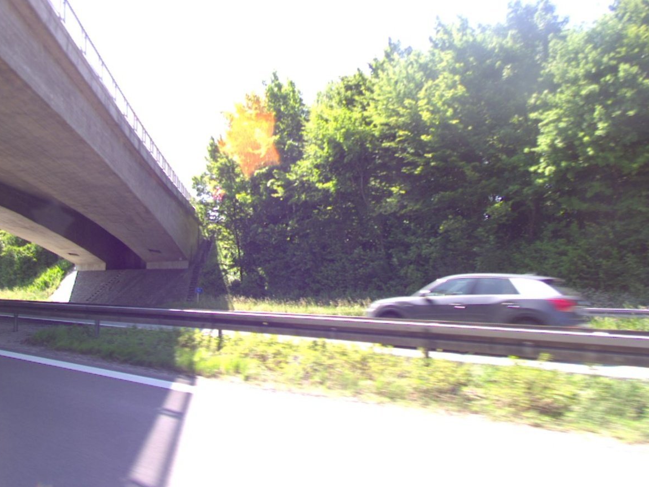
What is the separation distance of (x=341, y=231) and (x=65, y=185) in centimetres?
1696

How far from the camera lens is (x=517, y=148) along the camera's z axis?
30118 mm

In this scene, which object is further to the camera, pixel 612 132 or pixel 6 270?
pixel 6 270

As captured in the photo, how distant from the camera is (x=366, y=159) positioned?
3388 cm

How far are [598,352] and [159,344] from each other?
6.81m

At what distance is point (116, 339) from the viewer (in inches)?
425

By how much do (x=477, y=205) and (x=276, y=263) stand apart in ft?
43.0

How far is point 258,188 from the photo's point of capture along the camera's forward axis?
39798 mm

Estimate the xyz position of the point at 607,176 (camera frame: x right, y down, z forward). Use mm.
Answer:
(13428, -3061, 28755)

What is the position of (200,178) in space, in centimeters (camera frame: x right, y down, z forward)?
(-895, -456, 3929)

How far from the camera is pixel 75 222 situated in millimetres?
45185

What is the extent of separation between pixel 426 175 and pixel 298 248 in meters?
9.10

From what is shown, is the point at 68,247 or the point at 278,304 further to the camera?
the point at 68,247

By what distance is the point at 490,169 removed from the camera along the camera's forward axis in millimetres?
29544

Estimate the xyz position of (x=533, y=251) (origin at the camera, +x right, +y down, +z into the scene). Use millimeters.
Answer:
(10259, 448, 29132)

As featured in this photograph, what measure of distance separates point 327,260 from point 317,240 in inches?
55.5

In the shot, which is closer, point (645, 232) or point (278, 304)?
point (645, 232)

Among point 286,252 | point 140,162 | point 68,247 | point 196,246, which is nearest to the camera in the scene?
point 140,162

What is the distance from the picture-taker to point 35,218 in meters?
36.9

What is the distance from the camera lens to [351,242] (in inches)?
1387

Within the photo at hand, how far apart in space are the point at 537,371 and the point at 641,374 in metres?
1.10

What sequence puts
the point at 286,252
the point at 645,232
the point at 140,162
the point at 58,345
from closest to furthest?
the point at 58,345
the point at 645,232
the point at 140,162
the point at 286,252

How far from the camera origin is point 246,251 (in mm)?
38883
